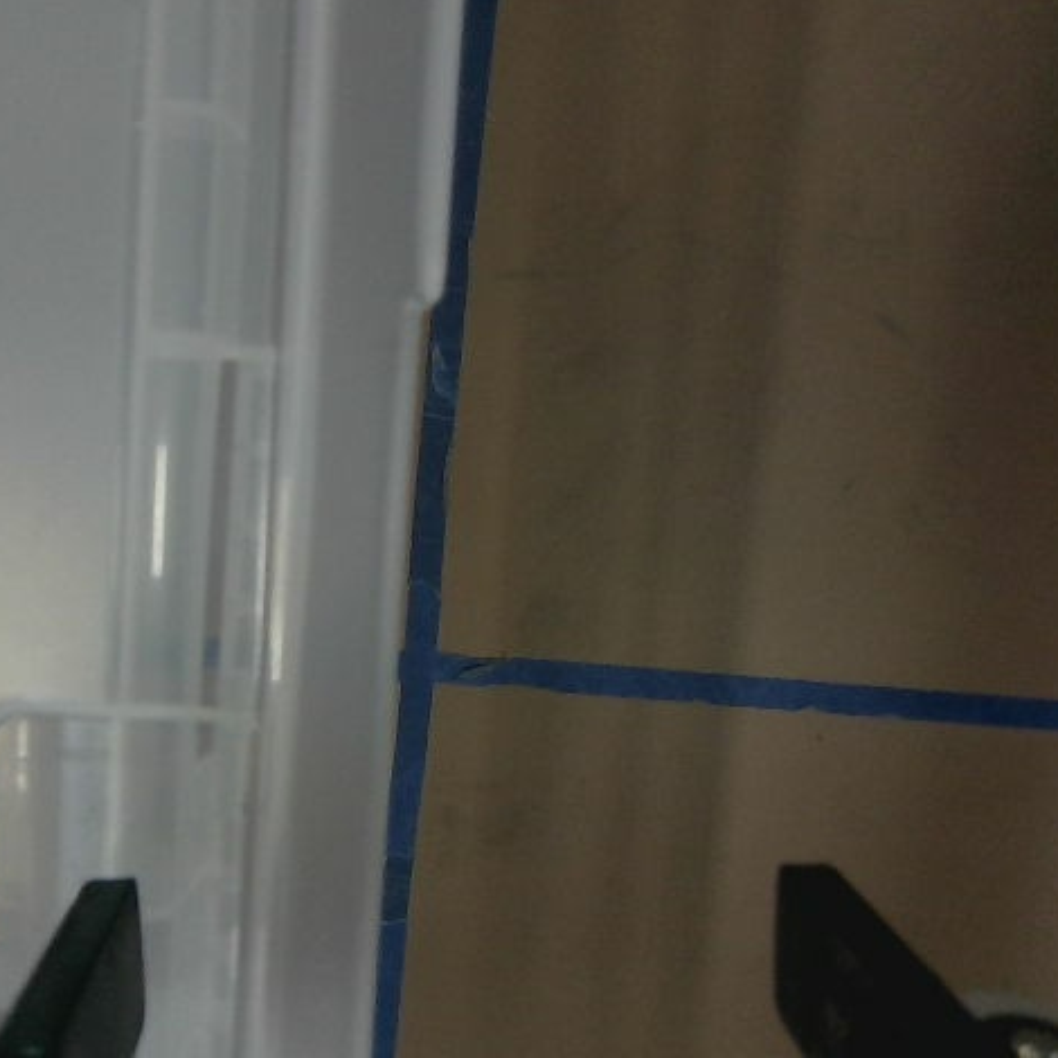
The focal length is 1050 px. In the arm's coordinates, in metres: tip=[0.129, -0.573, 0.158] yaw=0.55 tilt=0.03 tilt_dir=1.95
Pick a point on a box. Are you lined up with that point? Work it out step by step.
Box: at (336, 248)
Going straight down, the gripper lands at: (411, 664)
Error right in the image ≈ -0.019 m
Error up in the image ≈ 0.118 m
Image right, in the arm's axes = (cos(yaw), sin(yaw)) = (cos(0.55), sin(0.55)) = (0.853, 0.523)
Image up, in the arm's axes = (-sin(yaw), cos(yaw)) = (-0.523, 0.853)
Move = error right · image right + error up · image up = -0.019 · (0.853, 0.523) + 0.118 · (-0.523, 0.853) = (-0.078, 0.091) m
Target = tip + move = (0.129, -0.573) + (-0.078, 0.091) = (0.051, -0.482) m
Distance to move = √((-0.078)² + 0.091²) = 0.120 m
Lined up (within 0.02 m)? 0.120 ≥ 0.02, so no
